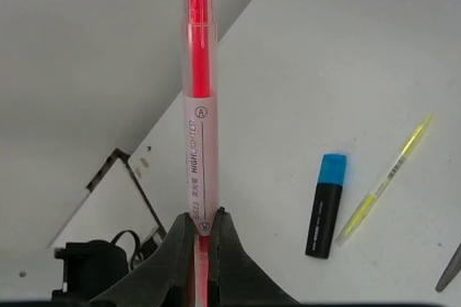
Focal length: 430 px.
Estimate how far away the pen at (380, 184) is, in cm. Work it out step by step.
Real size ≈ 14.8 cm
Endpoints: (338, 244), (431, 114)
Size in the image = √((431 - 338)² + (244 - 114)²) = 160 px
Depth = focal length · real size / size in the image = 430 · 14.8 / 160 = 39.8 cm
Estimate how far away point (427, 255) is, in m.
0.35
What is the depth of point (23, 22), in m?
0.58
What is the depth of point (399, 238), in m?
0.37
